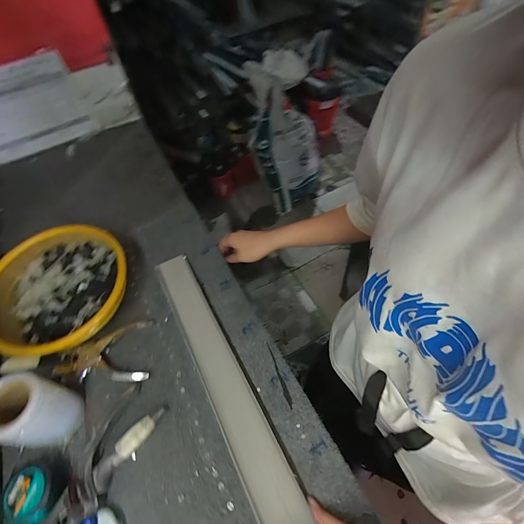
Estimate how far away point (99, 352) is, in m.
0.490
